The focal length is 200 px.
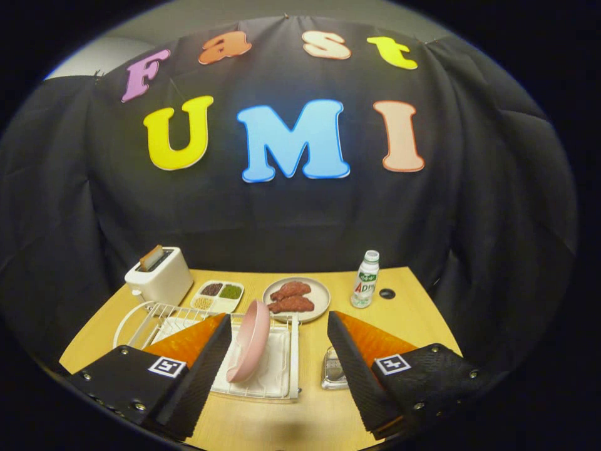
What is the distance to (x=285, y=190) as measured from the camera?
0.675 meters

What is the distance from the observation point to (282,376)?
12.54 inches

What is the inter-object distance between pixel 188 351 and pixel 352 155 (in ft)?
2.239

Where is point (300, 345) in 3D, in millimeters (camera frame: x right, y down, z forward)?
(6, 333, 419)

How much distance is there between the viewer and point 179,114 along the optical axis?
0.556 m

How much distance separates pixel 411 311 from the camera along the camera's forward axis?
1.622 feet

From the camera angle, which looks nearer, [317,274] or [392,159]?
[392,159]

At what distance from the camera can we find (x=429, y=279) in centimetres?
81.4

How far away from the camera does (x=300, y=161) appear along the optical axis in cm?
63.7

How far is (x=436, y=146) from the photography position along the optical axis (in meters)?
0.584

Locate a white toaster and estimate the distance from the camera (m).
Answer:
[159, 275], 0.471 m

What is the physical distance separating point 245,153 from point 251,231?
0.321 meters

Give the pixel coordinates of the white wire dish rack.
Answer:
[282,369]

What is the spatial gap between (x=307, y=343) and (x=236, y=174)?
62.7 centimetres

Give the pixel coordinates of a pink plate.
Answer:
[253,341]

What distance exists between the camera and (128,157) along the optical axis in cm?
58.5

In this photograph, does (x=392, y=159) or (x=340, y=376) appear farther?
(x=392, y=159)

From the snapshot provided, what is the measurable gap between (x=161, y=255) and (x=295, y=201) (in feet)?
1.646

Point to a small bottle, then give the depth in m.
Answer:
(365, 279), 0.496 m

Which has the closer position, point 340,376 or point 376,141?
point 340,376

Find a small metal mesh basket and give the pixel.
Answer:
(333,369)

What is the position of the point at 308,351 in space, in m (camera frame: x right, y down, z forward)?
(0.026, 0.339, 0.397)
